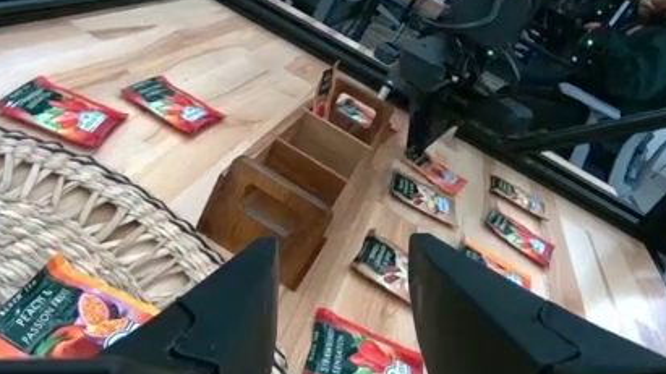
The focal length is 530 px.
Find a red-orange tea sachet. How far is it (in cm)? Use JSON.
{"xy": [42, 106], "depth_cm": 38.0}
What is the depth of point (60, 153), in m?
0.344
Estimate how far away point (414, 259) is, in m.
0.105
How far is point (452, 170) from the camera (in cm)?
63.0
